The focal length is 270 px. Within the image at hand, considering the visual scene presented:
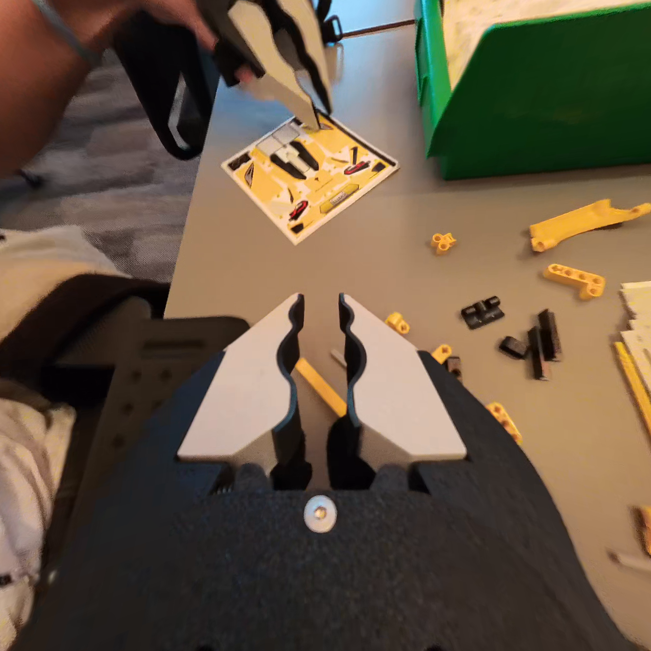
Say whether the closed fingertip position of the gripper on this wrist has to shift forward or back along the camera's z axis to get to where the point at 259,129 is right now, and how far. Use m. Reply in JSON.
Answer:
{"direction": "forward", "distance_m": 0.138}

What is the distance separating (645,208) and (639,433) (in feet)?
0.47

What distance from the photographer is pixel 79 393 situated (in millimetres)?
304

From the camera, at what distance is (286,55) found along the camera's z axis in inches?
10.21

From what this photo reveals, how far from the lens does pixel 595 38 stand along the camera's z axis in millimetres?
133

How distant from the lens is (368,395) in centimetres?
7.8

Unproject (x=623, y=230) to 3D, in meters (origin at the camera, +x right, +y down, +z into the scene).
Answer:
(0.210, -0.067, 0.192)

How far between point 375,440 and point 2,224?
222.5cm

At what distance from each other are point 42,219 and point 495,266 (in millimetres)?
2012

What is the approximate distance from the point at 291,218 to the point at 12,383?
33.3 centimetres

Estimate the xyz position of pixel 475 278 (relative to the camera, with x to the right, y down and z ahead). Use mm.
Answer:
(108, -34, 198)

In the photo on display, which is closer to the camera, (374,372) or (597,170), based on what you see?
(374,372)

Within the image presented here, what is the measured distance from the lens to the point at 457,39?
0.763ft

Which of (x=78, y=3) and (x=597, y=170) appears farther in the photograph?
(x=78, y=3)

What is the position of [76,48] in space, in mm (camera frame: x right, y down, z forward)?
(-230, -257, 253)

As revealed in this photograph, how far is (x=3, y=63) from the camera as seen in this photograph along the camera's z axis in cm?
23.5

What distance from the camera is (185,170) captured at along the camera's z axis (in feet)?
4.37

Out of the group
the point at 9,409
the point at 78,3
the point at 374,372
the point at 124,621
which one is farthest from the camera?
the point at 9,409

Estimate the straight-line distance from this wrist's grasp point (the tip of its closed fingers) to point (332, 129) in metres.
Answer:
0.22

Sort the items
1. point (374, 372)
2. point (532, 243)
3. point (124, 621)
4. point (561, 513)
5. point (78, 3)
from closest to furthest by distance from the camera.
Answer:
1. point (124, 621)
2. point (374, 372)
3. point (561, 513)
4. point (532, 243)
5. point (78, 3)

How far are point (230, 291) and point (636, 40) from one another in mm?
273

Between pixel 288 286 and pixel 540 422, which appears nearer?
pixel 540 422

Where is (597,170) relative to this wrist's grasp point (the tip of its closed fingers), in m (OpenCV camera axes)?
(0.211, -0.105, 0.059)

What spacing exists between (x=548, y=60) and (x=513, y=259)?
0.11 meters

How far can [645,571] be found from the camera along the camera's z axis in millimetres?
132

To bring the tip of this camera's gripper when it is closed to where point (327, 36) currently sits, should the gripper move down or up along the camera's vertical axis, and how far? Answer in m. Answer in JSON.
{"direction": "up", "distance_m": 0.317}

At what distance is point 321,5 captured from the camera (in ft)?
1.00
